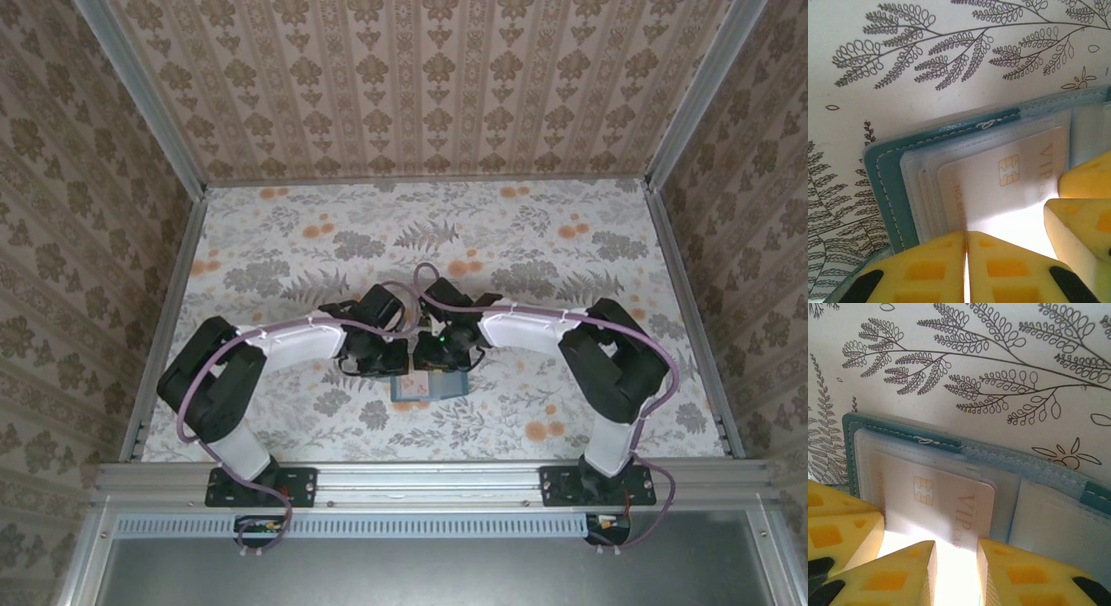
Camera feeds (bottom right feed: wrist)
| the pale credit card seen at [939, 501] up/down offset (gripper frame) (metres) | up 0.018 |
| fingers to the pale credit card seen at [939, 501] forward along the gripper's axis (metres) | 0.007 |
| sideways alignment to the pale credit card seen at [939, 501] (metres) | left 0.007 |
